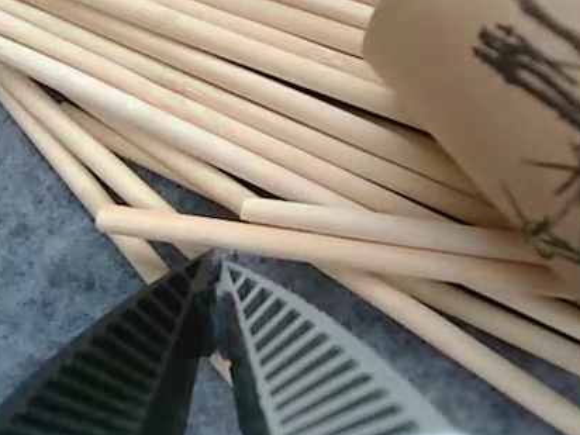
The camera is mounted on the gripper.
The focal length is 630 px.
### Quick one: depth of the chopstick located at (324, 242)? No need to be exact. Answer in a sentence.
It's 5 in away.

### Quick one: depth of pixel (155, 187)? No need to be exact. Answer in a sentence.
It's 5 in away.

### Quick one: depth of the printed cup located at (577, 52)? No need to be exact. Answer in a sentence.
It's 3 in away.

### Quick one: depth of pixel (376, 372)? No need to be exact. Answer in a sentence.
It's 4 in away.

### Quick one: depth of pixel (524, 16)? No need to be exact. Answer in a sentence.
It's 3 in away.

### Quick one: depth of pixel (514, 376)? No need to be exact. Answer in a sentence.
It's 5 in away.

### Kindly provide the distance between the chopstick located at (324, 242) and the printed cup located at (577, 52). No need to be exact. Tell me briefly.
Roughly 2 in.

